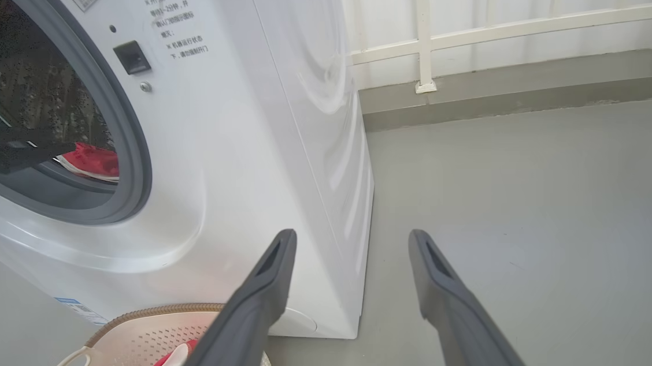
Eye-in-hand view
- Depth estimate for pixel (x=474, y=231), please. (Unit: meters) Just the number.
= 0.531
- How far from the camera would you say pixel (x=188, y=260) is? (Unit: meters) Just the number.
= 0.342
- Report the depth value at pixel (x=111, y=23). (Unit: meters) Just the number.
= 0.201
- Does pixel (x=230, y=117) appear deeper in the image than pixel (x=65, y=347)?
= No
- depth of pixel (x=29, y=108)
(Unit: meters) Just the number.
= 0.434
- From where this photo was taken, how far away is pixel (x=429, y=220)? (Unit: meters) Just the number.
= 0.579
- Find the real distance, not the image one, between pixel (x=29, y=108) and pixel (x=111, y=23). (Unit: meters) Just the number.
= 0.381
